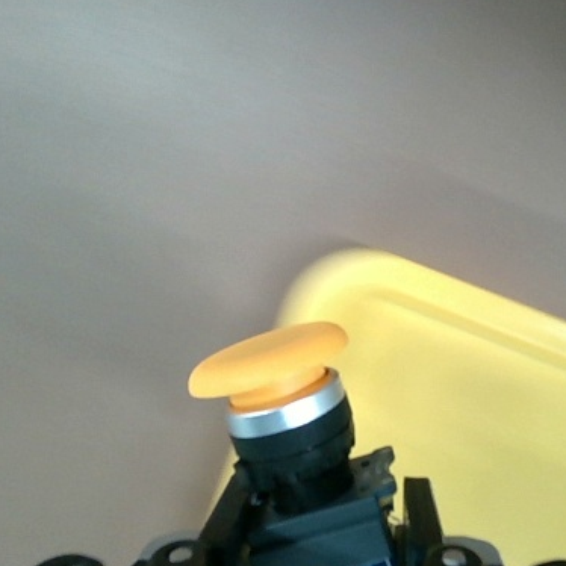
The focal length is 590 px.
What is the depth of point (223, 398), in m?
0.291
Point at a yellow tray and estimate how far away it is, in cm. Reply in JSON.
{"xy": [562, 444], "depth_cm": 29.2}
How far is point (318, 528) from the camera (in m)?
0.132
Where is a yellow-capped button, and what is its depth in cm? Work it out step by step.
Location: (273, 368)
Opposite edges: (196, 397), (345, 342)
Size in pixels = sqrt((345 - 196)^2 + (397 - 342)^2) = 159 px
Physical size: about 3.6 cm
Distance = focal length * physical size / size in pixels = 590 * 3.6 / 159 = 13.4 cm
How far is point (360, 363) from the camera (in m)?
0.287
